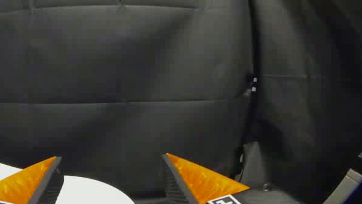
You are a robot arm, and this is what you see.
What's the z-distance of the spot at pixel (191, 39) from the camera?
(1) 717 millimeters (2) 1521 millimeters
1
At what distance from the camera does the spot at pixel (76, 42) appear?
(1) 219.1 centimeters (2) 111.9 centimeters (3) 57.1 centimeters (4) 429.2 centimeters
3
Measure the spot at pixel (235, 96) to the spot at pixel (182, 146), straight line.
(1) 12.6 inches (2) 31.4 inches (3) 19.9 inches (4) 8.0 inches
1
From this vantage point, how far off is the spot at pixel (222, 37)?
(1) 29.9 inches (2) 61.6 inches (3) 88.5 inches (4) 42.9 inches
1
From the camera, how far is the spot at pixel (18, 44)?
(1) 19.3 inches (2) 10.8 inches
1
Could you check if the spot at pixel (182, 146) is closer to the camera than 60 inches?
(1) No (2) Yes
2
